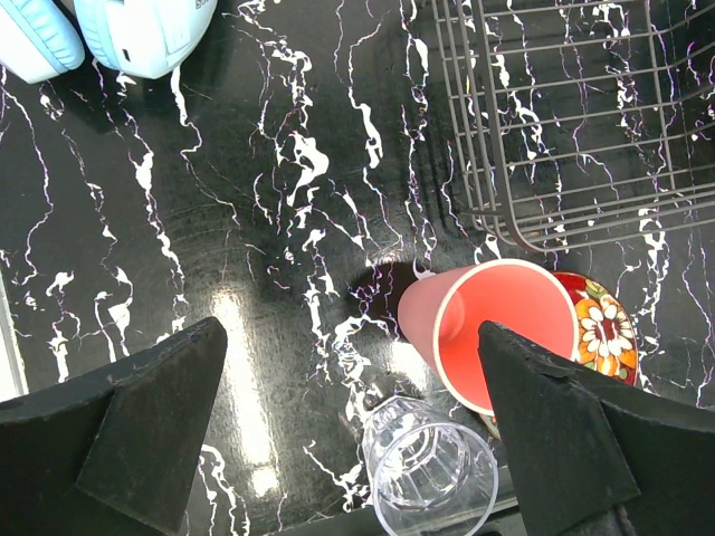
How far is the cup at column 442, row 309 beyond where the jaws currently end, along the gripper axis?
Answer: 5.5cm
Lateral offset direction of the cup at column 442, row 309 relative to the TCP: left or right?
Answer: right
